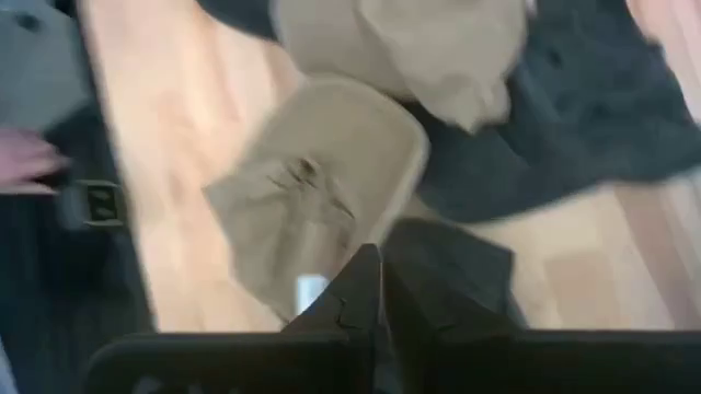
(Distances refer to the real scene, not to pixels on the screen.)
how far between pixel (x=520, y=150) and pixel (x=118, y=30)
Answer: about 42.9 cm
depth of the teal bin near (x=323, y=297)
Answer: no teal bin visible
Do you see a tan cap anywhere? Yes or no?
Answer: yes
